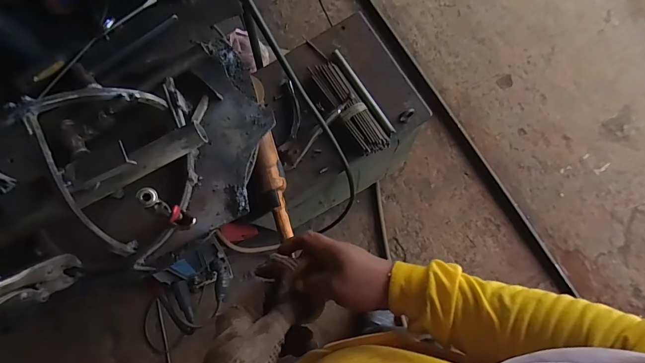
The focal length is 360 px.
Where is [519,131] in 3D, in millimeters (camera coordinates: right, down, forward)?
(714, -183, 1318)

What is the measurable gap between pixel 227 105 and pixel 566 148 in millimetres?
1278

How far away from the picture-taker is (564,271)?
1180 millimetres

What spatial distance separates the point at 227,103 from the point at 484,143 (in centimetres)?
106.2

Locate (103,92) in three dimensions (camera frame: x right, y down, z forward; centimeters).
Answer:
(-25.7, -10.4, 42.5)

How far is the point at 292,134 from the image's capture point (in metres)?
0.82

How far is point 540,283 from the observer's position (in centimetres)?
117.3

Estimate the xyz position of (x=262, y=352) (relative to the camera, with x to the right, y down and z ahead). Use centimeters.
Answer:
(-5.8, 16.6, 35.2)

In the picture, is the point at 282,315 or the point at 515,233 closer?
the point at 282,315

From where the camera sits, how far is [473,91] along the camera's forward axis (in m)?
1.36

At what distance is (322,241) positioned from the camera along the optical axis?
1.318ft

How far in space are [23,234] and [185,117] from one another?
0.812 feet

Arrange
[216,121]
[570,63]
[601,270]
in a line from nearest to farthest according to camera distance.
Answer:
1. [216,121]
2. [601,270]
3. [570,63]

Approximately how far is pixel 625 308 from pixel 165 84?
1.52 metres

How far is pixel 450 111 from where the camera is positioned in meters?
1.32

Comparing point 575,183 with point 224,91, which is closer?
point 224,91

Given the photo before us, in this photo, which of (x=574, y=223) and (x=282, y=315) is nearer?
(x=282, y=315)

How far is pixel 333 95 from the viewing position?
81.0 centimetres

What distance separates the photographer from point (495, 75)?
1.38 meters

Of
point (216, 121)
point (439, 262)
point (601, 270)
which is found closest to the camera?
point (439, 262)

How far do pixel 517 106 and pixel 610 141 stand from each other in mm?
366

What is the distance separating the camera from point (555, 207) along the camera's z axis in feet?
4.11

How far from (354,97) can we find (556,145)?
36.36 inches
